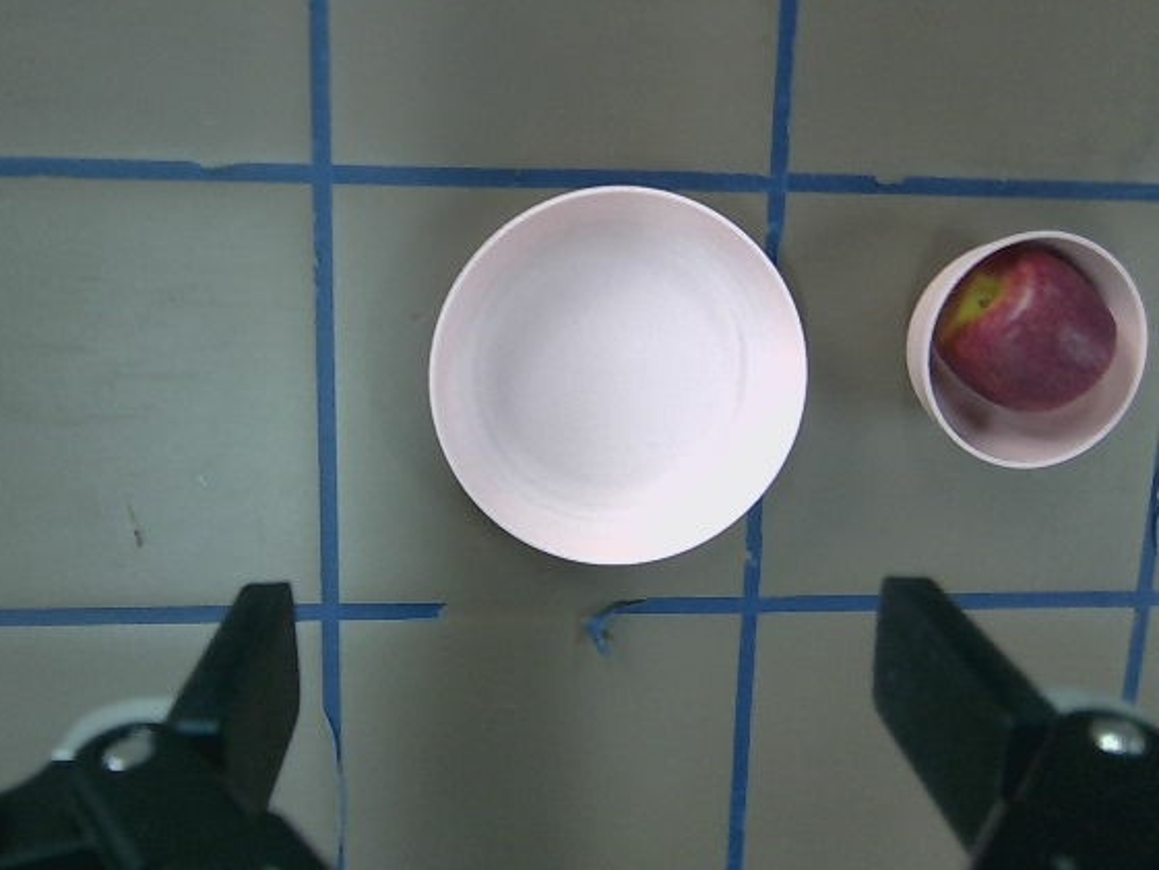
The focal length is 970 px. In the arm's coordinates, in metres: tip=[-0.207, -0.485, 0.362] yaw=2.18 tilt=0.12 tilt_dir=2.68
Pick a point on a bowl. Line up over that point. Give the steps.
Bowl: at (618, 348)
Going straight down, the gripper lands at: (483, 344)
Offset right in the picture ≈ 0.073 m
Offset up in the picture ≈ -0.004 m
Picture right, in the arm's axes = (cos(yaw), sin(yaw)) = (cos(2.18), sin(2.18)) = (-0.572, 0.820)
Picture up, in the arm's axes = (-sin(yaw), cos(yaw)) = (-0.820, -0.572)
Move = offset right × picture right + offset up × picture up = 0.073 × (-0.572, 0.820) + (-0.004) × (-0.820, -0.572) = (-0.038, 0.062) m
New position = tip + move = (-0.207, -0.485) + (-0.038, 0.062) = (-0.245, -0.423) m
Length of the move = √((-0.038)² + 0.062²) = 0.073 m
Lined up before moving (within 0.02 m)? 0.073 ≥ 0.02, so no
